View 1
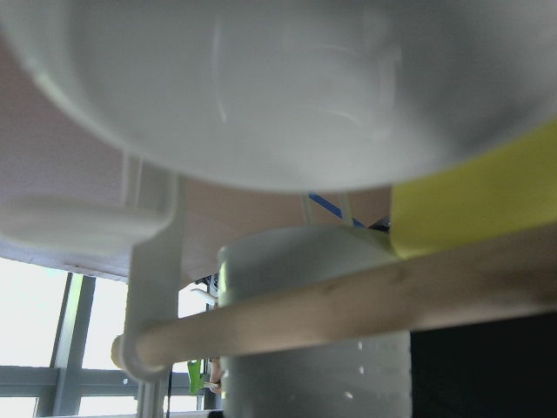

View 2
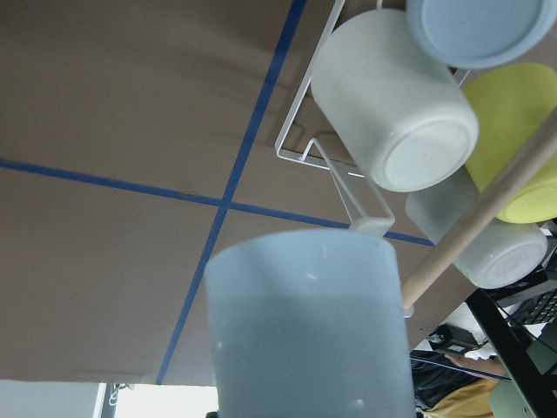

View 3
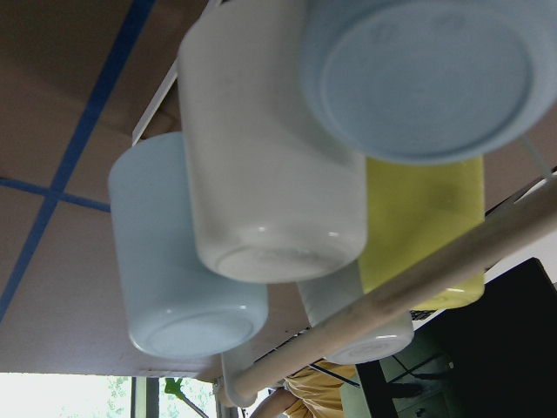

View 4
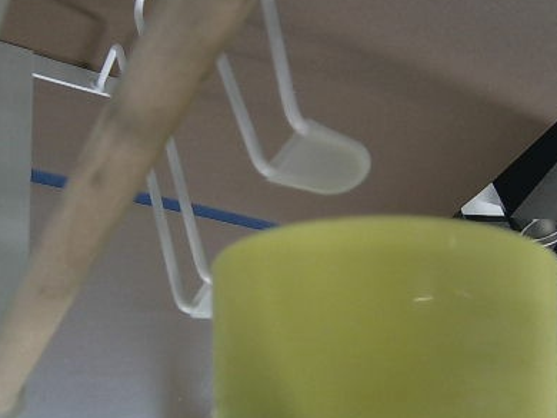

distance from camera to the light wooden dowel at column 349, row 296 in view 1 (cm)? around 7.9cm
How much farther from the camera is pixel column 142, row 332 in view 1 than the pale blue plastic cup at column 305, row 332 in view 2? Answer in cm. 2.8cm
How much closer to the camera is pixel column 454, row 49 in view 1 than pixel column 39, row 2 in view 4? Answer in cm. 19.6cm
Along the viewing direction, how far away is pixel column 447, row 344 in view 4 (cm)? around 9.8cm
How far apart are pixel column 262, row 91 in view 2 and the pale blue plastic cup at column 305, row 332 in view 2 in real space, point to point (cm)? around 27.3cm
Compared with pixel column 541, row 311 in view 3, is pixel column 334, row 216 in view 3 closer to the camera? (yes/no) yes
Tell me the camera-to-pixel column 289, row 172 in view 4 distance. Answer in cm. around 16.2cm
